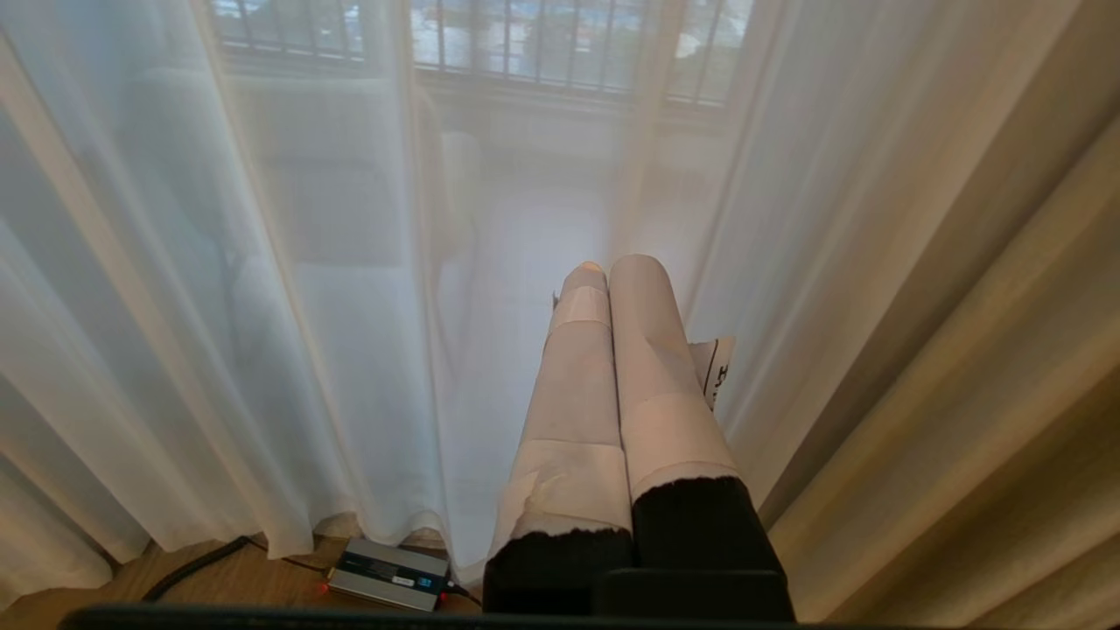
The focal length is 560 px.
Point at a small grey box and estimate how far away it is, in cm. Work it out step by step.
Location: (390, 573)
Endpoints: (336, 562), (445, 589)
Span in the image = sqrt((445 - 336)^2 + (589 - 562)^2) = 112 px
Physical span ≈ 22.3 cm
Distance from the camera = focal length * physical span / span in the image = 560 * 22.3 / 112 = 111.5 cm
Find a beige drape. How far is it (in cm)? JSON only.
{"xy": [1007, 350], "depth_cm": 47.2}
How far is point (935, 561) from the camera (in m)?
0.644
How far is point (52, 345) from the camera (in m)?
0.699
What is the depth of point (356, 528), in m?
1.168
